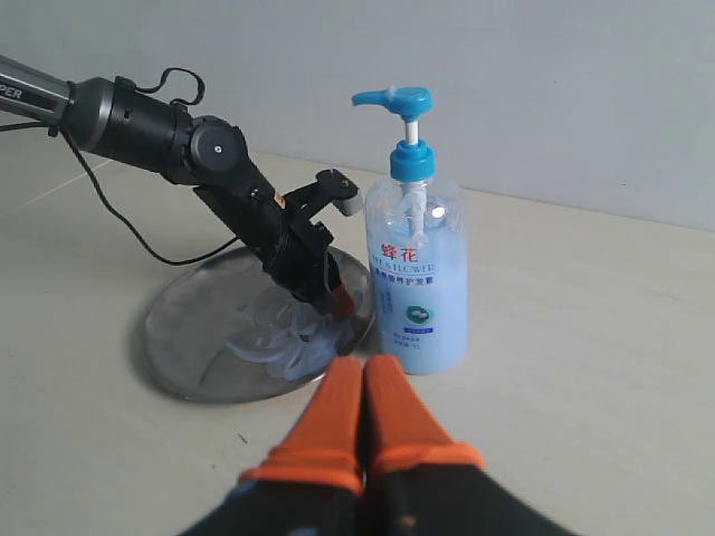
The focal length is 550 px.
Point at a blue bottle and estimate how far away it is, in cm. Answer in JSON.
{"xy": [419, 289], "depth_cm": 46.0}
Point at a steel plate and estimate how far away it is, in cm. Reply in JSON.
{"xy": [179, 336], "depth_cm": 60.7}
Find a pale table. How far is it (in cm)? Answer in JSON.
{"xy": [581, 369], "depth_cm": 51.0}
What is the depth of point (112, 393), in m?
0.55
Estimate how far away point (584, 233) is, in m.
0.68
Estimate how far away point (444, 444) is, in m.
0.08
